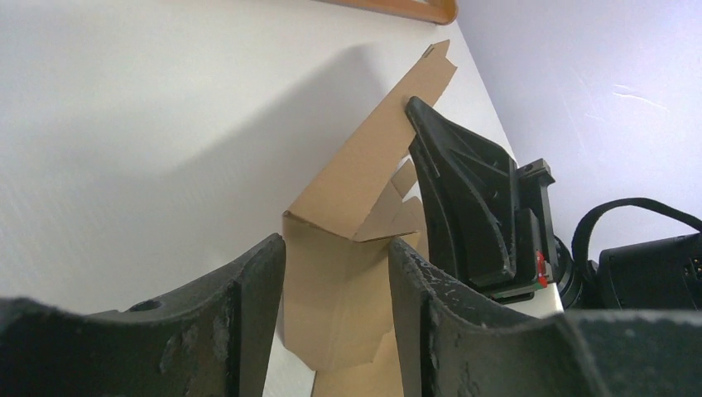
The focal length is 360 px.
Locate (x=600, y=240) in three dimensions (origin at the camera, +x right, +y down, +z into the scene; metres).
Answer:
(0.498, 0.079, 0.703)

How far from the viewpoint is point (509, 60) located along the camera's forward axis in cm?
67.4

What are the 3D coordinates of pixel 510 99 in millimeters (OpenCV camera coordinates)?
(315, -198, 697)

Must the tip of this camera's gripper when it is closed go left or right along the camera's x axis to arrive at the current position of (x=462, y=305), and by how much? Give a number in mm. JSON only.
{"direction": "right", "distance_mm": 31}

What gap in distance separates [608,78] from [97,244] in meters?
0.741

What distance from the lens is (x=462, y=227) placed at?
207mm

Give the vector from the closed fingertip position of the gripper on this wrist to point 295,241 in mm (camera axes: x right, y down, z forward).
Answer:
(-17, 0, 0)

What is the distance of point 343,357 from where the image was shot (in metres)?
0.218

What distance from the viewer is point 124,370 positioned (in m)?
0.049

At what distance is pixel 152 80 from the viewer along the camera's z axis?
0.217 meters

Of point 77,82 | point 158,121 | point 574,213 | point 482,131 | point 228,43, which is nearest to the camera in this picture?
point 77,82

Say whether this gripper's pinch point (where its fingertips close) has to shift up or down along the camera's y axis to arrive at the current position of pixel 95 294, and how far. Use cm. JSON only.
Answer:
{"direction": "down", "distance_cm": 2.7}

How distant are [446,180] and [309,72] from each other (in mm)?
177

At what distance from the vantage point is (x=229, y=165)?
240mm

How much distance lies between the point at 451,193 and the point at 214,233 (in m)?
0.146

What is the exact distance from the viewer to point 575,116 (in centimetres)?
64.5

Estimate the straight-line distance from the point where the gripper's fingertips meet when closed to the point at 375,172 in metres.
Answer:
0.043

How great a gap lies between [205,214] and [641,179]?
728 millimetres

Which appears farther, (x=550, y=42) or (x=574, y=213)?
(x=574, y=213)

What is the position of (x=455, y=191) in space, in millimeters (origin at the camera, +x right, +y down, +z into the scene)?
(62, -5, 211)

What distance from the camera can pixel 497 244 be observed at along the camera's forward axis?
0.188 metres

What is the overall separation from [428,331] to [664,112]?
0.724 m

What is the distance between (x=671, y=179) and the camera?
600 mm

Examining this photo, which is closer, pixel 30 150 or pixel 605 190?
pixel 30 150

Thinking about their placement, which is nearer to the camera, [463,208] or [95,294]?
[95,294]

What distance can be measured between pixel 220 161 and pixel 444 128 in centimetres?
14.8

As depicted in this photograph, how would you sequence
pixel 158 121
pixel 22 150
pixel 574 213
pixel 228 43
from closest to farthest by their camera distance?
pixel 22 150, pixel 158 121, pixel 228 43, pixel 574 213
